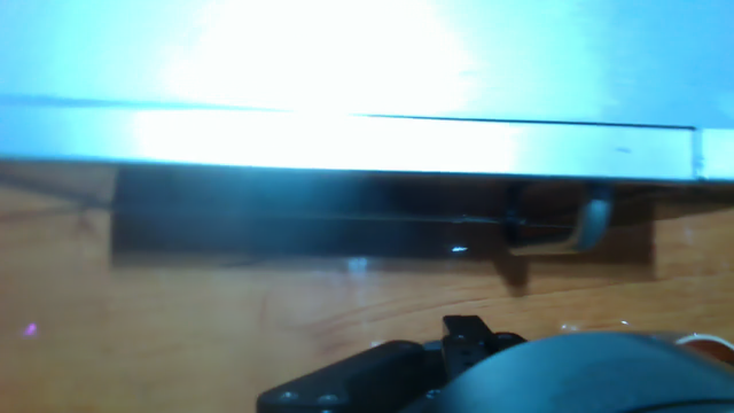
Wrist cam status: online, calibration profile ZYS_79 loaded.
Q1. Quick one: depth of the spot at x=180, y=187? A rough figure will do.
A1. The camera is 49 centimeters from the spot at x=180, y=187.

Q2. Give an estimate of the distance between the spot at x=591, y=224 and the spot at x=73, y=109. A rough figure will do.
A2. I get 24 centimeters.

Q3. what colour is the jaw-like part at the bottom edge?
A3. Black

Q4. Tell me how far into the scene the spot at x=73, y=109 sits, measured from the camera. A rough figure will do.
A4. 22 centimeters or so.

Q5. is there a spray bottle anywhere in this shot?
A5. No, there's no spray bottle in view.

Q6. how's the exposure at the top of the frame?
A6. Badly overexposed, with heavy glare

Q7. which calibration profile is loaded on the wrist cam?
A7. The loaded calibration profile is ZYS_79.

